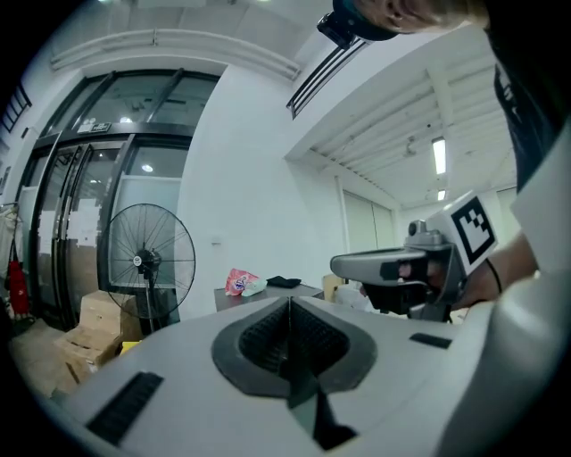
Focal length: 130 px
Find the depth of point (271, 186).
Around 1.60 m.

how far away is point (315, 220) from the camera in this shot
Around 1.90 m.

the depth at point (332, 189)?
Around 2.27 m.

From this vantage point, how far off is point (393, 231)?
Around 4.01 m.

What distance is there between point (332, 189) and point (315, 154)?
Around 0.67 m.

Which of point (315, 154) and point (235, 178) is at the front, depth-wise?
Point (235, 178).

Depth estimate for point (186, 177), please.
Around 1.10 m.

